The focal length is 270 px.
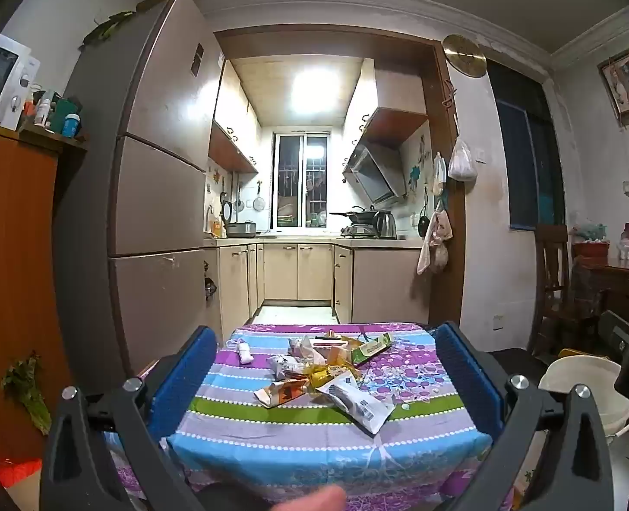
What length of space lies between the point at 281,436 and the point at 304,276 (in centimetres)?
279.5

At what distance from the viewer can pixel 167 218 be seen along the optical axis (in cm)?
83.1

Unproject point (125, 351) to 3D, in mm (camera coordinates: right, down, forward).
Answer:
(-560, 282, 594)

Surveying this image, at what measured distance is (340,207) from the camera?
11.595ft

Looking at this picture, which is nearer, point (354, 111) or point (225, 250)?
point (225, 250)

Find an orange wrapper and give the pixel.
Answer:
[282,393]

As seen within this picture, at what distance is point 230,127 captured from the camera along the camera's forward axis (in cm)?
206.2

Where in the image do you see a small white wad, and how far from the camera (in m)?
(244, 353), 0.591 m

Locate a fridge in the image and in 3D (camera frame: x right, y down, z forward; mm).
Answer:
(161, 175), at (-525, -269, 767)

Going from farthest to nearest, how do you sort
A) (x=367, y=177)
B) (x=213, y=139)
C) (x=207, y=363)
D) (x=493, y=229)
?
(x=367, y=177), (x=213, y=139), (x=493, y=229), (x=207, y=363)

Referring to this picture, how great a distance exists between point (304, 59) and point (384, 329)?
7.272 ft

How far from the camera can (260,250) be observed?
2.893m

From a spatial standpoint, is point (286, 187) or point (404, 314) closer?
point (404, 314)

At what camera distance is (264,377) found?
20.17 inches

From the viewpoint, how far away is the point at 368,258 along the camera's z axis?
1.567m

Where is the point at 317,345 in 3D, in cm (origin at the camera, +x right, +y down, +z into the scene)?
(0.7, 20.8, 59.2)

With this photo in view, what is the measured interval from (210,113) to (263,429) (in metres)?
1.277

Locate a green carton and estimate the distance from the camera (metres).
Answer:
[371, 348], 0.599 metres

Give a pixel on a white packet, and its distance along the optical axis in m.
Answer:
(360,404), 0.366 m

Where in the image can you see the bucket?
[604, 376]

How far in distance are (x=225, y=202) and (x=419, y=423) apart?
9.908 ft

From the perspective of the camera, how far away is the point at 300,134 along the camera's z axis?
3501 millimetres

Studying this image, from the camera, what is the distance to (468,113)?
1.239m
